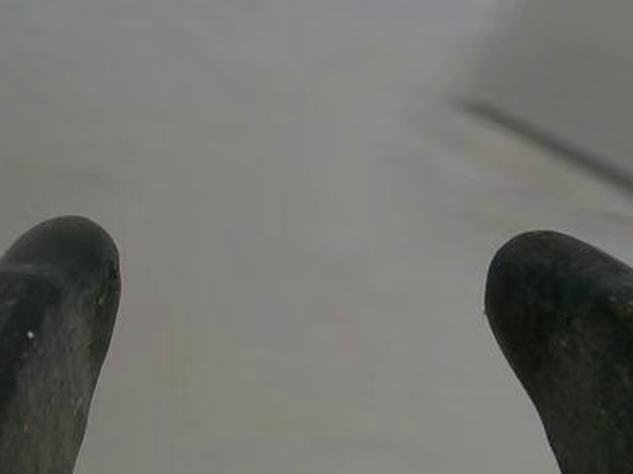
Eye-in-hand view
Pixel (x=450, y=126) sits thirty-two centimetres from the camera.
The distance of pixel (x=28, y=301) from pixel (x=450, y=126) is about twenty-seven centimetres.
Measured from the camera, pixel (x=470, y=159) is thirty-two centimetres away.
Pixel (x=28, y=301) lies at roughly seven centimetres from the camera.
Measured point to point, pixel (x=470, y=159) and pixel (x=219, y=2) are sixteen centimetres apart.
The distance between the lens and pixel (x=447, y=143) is thirty-two centimetres.
